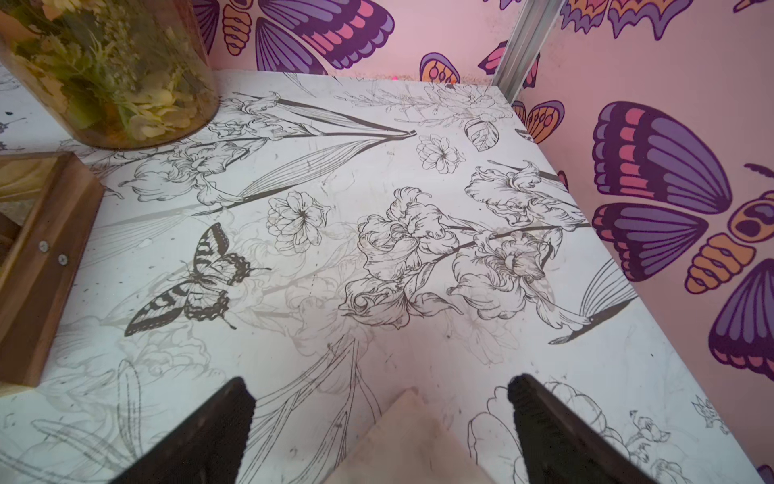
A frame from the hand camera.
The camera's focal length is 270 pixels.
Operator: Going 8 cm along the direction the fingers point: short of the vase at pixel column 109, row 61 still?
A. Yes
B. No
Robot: A
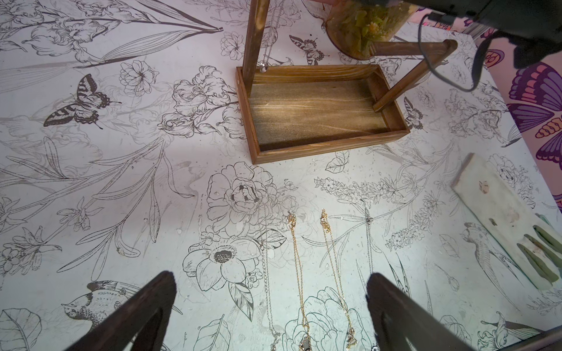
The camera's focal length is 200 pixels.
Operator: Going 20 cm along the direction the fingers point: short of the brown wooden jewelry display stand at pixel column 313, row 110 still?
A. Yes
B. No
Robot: A
